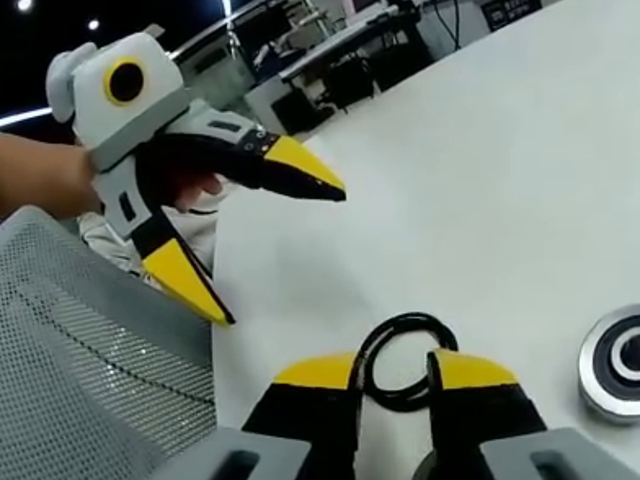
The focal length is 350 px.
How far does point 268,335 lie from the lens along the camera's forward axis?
22.0 centimetres

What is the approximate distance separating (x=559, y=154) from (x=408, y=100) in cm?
27.9

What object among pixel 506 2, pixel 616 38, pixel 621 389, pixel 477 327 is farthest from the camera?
pixel 506 2

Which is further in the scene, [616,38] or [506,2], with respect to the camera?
[506,2]

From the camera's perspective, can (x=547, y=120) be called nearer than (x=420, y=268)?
No

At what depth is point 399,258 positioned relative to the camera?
0.674 feet

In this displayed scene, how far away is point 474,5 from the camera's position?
1.534 m

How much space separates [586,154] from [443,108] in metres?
0.202

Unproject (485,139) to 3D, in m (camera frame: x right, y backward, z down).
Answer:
(0.134, -0.249, -0.080)

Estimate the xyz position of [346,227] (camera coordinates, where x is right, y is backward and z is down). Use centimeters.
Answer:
(2.1, -26.7, -0.9)

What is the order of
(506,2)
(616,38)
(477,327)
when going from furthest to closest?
1. (506,2)
2. (616,38)
3. (477,327)

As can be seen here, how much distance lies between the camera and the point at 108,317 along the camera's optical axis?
0.233m

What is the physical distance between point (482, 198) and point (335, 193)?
0.099m

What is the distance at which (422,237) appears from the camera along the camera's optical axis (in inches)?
8.17

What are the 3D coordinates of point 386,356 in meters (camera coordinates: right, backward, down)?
(0.030, -0.158, 0.057)

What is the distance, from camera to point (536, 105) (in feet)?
0.797

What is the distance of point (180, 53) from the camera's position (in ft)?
15.203

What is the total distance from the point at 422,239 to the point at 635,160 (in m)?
0.146

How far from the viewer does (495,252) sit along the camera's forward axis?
6.45 inches

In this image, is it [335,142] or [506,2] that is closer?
[335,142]

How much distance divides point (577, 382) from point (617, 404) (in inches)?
1.05

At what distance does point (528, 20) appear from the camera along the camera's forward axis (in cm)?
46.5

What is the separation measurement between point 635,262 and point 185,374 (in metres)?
0.301
